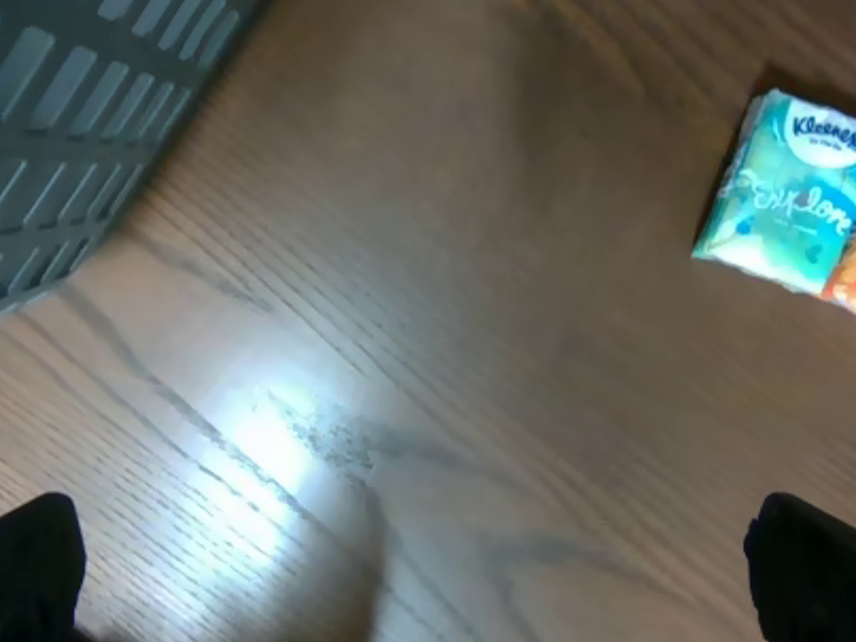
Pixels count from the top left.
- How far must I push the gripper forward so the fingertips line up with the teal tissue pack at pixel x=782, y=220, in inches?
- 7.8 inches
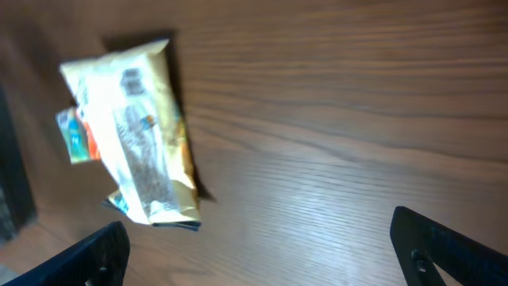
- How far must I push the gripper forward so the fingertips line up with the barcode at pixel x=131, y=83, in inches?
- 7.0 inches
